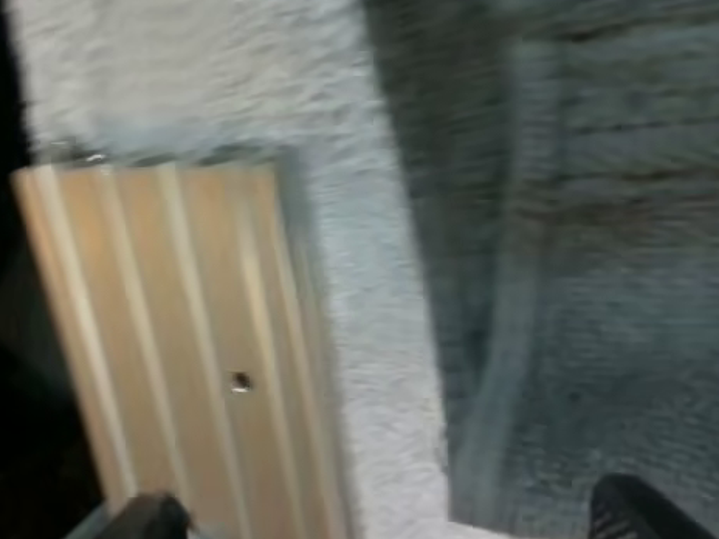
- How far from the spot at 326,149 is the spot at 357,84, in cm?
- About 1.8 cm
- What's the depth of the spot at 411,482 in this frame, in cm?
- About 25.5 cm
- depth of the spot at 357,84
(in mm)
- About 216 mm
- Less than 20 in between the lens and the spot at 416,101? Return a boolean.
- True
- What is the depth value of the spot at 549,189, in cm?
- About 17.7 cm
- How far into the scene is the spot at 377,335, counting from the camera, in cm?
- About 24.0 cm
